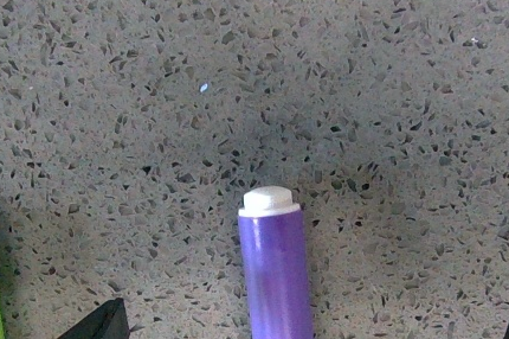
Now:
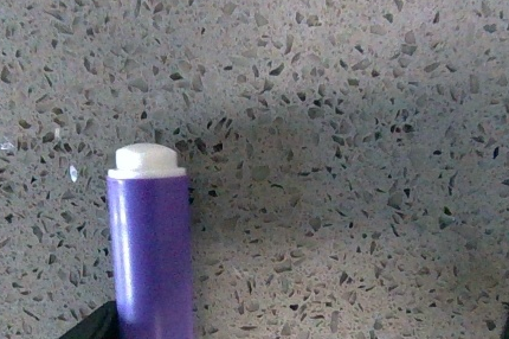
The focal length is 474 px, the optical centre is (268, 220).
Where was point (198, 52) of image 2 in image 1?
[354, 110]
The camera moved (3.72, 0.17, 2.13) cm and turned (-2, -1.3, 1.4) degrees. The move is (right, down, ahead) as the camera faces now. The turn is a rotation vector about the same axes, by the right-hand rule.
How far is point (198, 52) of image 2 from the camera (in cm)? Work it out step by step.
In image 1: (354, 110)
Lens distortion: small
Without the rotation = (354, 110) rotated by (2, 1.3, -1.4) degrees = (363, 90)
Shift in x = 363 - 198 = 165 px
Pixels from centre = 363 - 268 = 95 px
Depth = (focal length * move right - pixels from centre * move ahead) / shift = (474 * 3.72 - 95 * 2.13) / 165 = (1763.28 - 202.35) / 165 = 1560.93 / 165 = 9.5 cm
